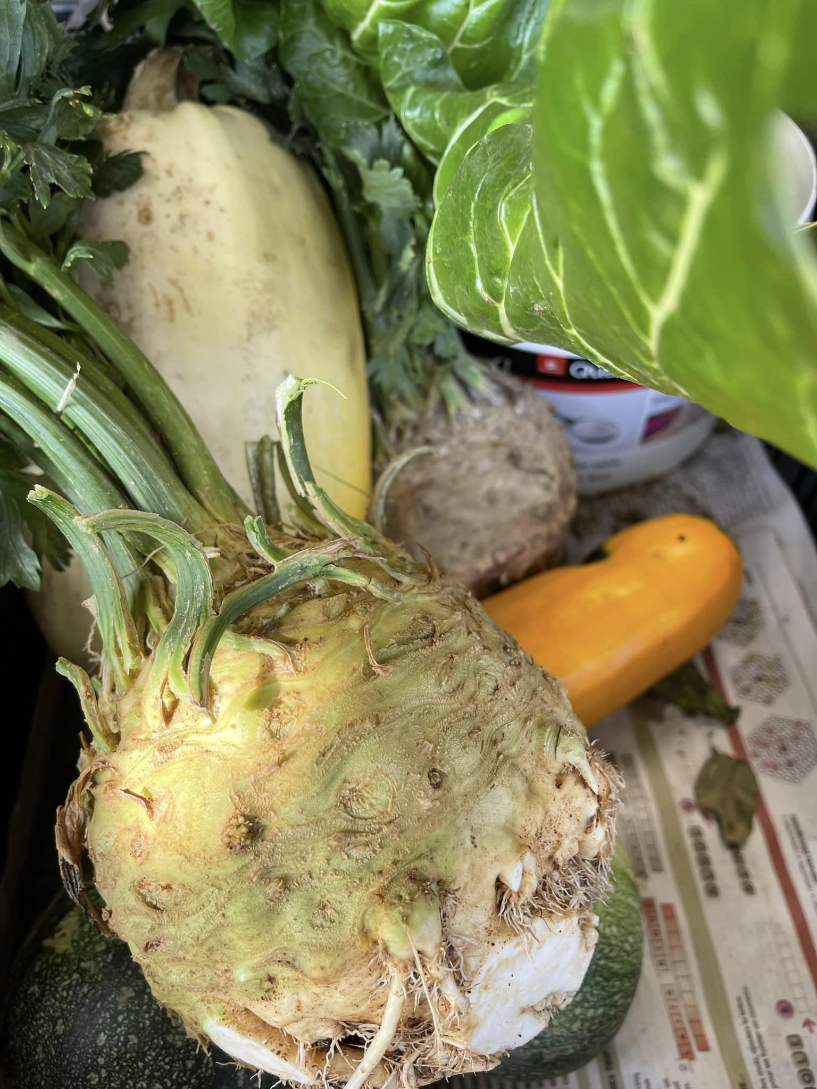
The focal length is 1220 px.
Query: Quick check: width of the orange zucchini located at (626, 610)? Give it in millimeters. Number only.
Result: 60
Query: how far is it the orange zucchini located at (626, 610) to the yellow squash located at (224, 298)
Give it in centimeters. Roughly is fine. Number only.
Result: 21
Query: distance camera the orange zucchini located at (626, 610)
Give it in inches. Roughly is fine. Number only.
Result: 20
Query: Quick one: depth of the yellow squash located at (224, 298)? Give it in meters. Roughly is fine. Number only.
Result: 0.46
